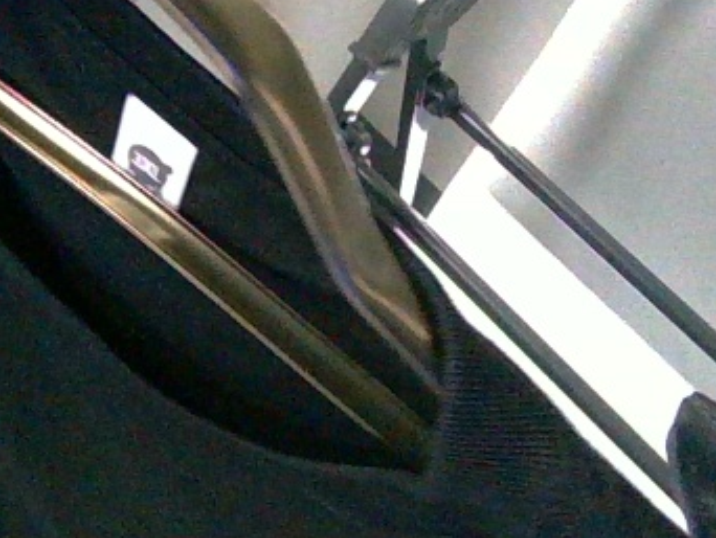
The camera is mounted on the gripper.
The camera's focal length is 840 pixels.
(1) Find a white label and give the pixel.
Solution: (147, 149)
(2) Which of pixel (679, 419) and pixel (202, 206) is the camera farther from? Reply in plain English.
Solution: Of the pair pixel (679, 419) and pixel (202, 206), the one farther out is pixel (202, 206).
